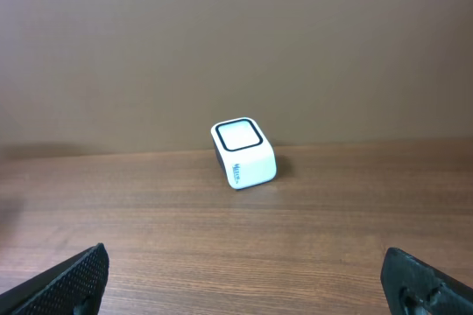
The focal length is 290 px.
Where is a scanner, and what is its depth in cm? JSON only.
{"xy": [243, 153], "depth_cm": 48.5}
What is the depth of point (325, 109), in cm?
58.1
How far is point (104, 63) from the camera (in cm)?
61.9
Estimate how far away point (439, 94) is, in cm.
52.8
